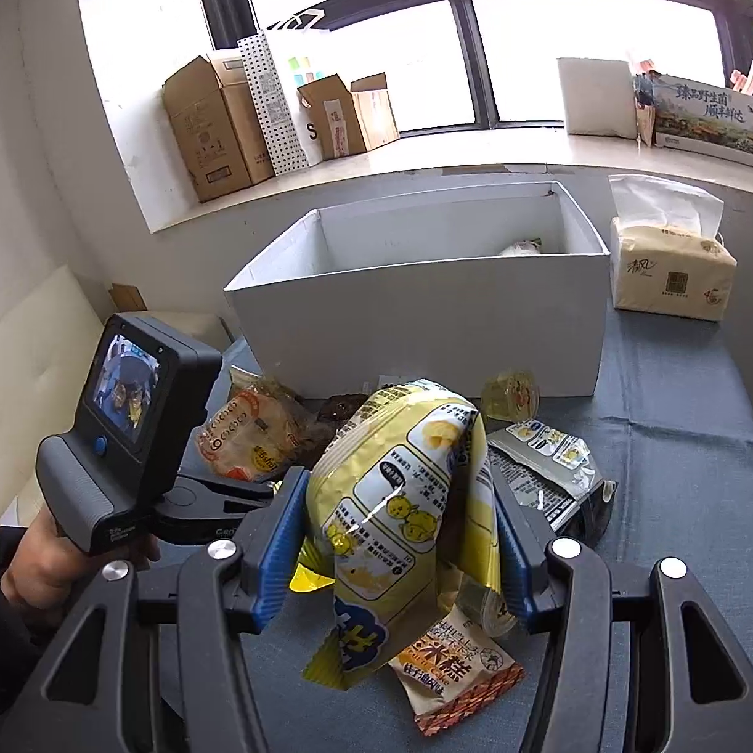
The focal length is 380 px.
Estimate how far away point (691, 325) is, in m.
0.296
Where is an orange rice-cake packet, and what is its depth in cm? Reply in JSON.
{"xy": [459, 673], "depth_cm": 13.8}
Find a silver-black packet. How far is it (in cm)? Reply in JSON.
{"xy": [552, 476], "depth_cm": 17.8}
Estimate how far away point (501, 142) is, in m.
0.581
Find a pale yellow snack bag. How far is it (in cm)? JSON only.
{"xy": [398, 507], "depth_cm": 9.2}
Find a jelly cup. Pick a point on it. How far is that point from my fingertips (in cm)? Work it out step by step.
Where the fingertips would meet: pixel (393, 482), depth ≈ 12.9 cm
Jelly cup: pixel (512, 393), depth ≈ 25.5 cm
Forward = object depth - fingertip depth = 25.5 - 12.9 = 12.6 cm
Right of the fingertips ≈ 8.4 cm
Down from the fingertips ≈ -2.6 cm
Straight-line distance = sqrt(forward^2 + right^2 + down^2) = sqrt(12.6^2 + 8.4^2 + (-2.6)^2) = 15.4 cm
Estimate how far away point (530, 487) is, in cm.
17.6
